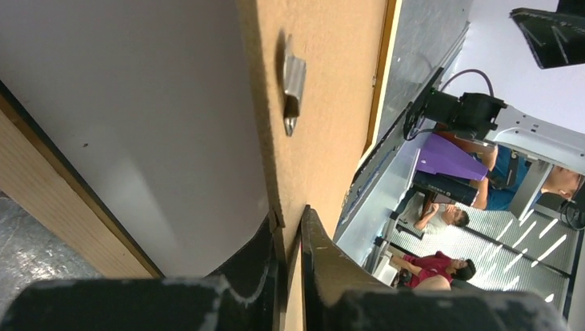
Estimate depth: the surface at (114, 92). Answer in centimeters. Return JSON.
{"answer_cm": 14.6}
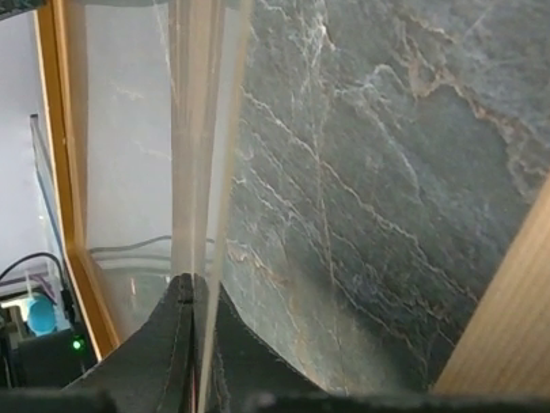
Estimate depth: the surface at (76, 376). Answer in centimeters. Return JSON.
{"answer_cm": 48.1}
